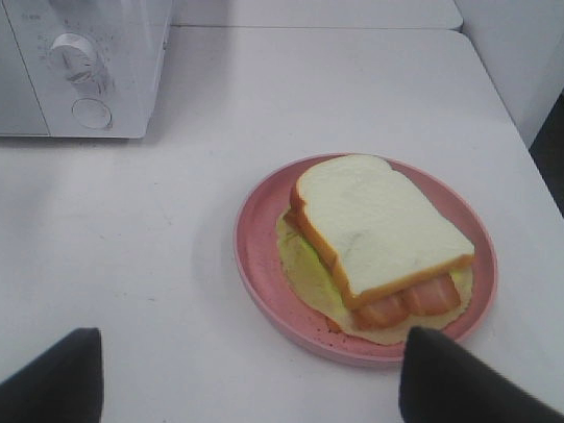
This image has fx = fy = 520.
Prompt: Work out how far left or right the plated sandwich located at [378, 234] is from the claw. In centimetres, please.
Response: Looks like 10.0 centimetres to the right.

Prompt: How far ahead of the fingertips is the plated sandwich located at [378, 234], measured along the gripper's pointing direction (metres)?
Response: About 0.265 metres along the axis.

